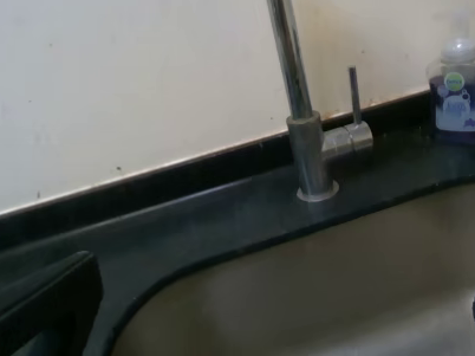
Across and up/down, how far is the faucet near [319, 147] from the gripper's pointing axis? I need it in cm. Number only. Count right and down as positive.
(2.9, 12.8)

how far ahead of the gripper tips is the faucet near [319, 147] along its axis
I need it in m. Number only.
0.309

